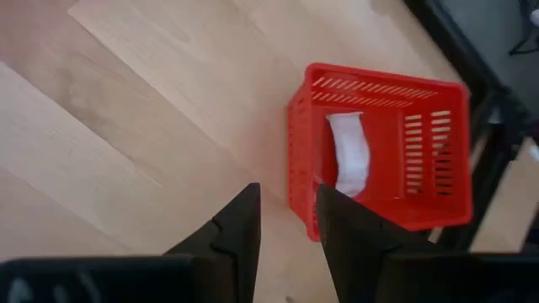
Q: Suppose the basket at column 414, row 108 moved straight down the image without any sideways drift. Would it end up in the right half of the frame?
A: Yes
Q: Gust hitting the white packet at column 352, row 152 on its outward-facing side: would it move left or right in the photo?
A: Left
